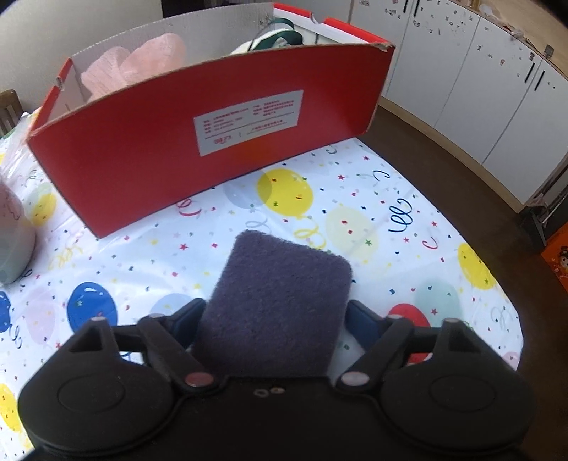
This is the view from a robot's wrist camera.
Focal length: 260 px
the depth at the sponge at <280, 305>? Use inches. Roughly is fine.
5

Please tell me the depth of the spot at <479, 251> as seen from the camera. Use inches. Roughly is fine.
42

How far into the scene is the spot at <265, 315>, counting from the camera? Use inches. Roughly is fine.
5

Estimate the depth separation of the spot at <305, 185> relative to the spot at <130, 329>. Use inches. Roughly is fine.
5

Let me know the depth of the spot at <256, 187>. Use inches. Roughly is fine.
8

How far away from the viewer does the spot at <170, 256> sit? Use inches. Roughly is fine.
7

